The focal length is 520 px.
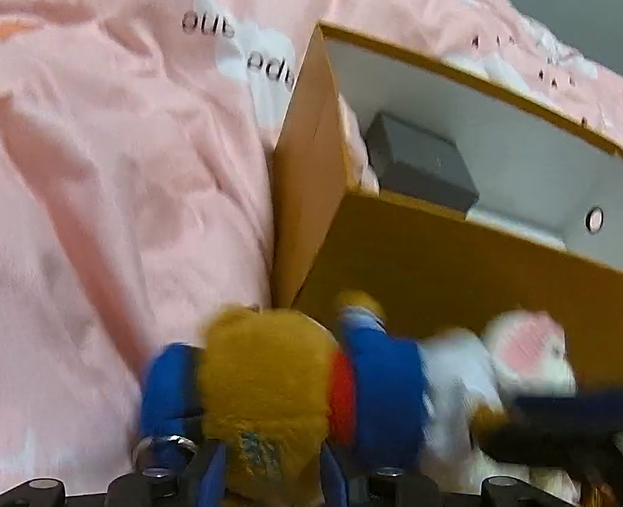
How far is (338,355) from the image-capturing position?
153 mm

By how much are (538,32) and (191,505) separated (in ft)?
3.785

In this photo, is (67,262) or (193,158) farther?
(193,158)

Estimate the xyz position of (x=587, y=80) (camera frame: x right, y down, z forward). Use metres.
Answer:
(0.557, -0.366, 0.905)

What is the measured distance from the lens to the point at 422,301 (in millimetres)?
233

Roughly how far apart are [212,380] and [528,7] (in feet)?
7.212

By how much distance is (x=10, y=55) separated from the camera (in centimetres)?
24.2

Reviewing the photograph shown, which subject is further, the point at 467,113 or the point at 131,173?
the point at 467,113

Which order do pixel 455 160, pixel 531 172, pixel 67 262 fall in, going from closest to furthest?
pixel 67 262, pixel 455 160, pixel 531 172

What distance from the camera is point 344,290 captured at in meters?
0.227

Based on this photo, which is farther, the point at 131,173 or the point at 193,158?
the point at 193,158

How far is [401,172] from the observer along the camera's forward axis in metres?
0.352

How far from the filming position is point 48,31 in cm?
33.8

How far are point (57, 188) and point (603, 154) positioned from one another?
0.440 metres

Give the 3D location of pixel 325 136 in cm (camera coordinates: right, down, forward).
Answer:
(0.7, -5.9, 25.5)

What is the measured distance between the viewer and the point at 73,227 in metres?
0.197

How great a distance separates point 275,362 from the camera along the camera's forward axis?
147mm

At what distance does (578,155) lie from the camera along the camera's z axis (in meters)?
0.421

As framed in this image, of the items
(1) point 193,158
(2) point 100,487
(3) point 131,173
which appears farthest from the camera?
(1) point 193,158

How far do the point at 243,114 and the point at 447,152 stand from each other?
0.520 feet

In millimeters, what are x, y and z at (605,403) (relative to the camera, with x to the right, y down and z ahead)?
(80, 37, 119)

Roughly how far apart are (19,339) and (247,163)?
0.771ft

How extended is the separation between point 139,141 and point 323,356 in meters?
0.198
